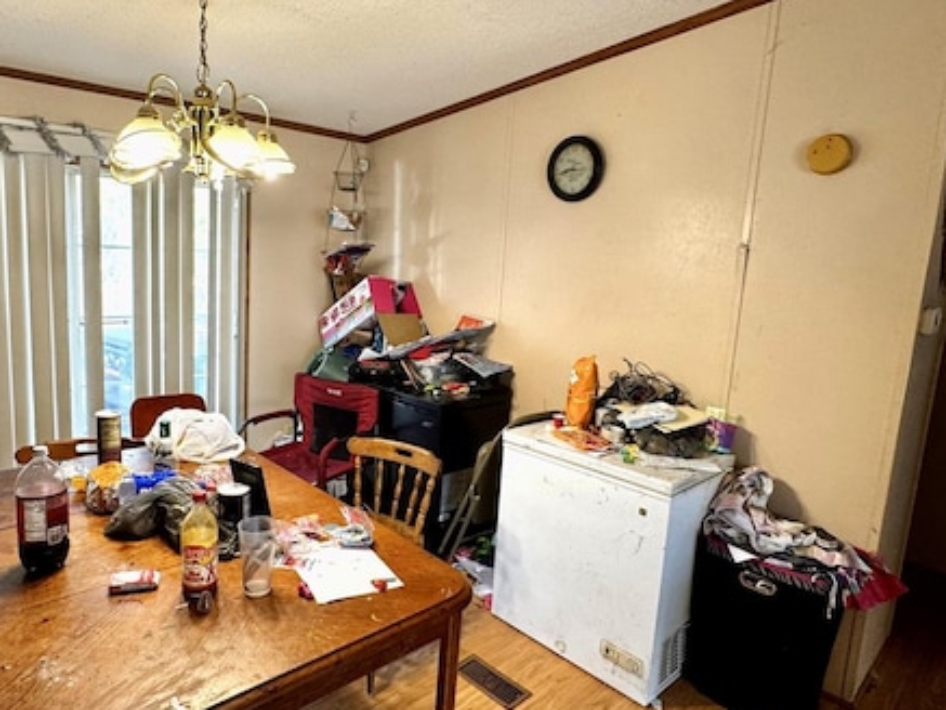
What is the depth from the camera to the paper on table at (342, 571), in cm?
137.3
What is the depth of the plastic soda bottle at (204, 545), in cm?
120.0
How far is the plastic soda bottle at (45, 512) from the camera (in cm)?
130.0
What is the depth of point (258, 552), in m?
1.303
